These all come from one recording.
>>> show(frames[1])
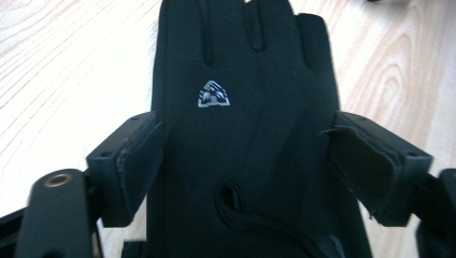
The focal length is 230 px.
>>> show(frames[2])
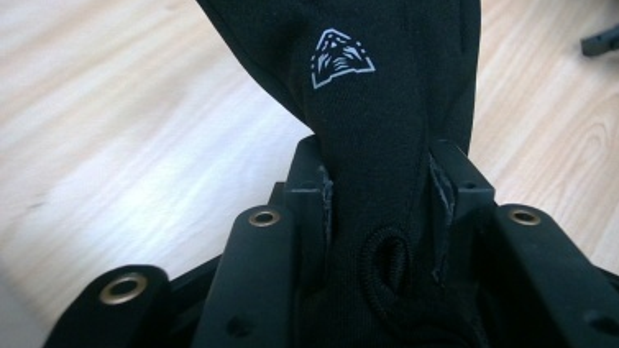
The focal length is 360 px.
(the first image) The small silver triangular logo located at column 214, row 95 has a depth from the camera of 13.2 cm.
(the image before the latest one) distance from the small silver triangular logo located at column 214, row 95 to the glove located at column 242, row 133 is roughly 2.8 cm
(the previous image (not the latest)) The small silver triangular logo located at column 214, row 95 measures 1.5 cm across.
